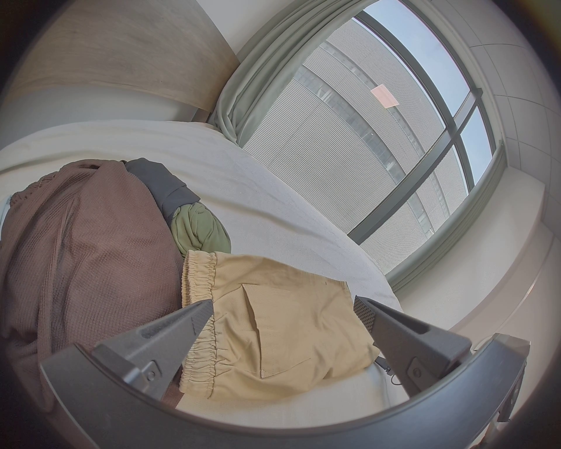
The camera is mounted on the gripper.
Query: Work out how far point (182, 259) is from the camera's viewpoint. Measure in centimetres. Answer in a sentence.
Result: The estimated depth of point (182, 259) from the camera is 18.8 centimetres.
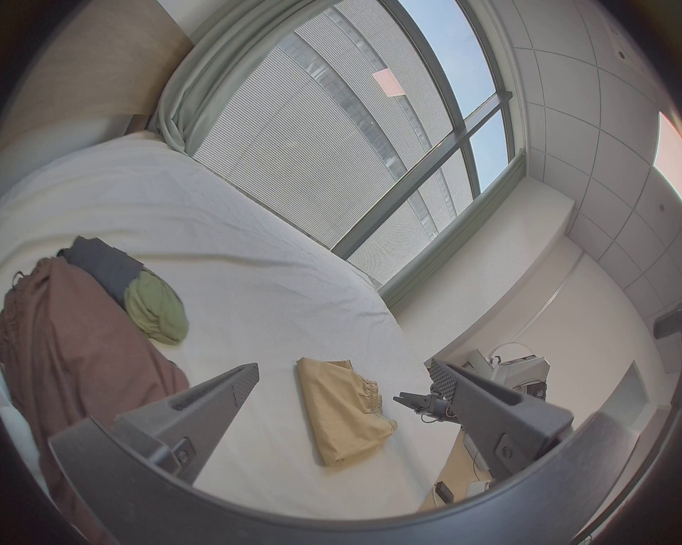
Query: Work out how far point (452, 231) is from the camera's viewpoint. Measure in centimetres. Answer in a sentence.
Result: The estimated depth of point (452, 231) from the camera is 175.7 centimetres.
